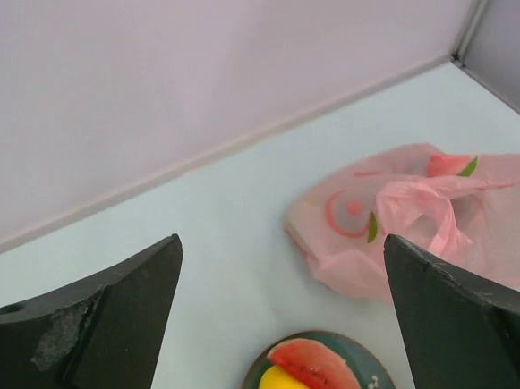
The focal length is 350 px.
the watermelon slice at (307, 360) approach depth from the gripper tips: 37 millimeters.
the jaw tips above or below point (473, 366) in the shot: Above.
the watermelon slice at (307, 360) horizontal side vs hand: Right.
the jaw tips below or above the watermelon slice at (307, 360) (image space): Above.
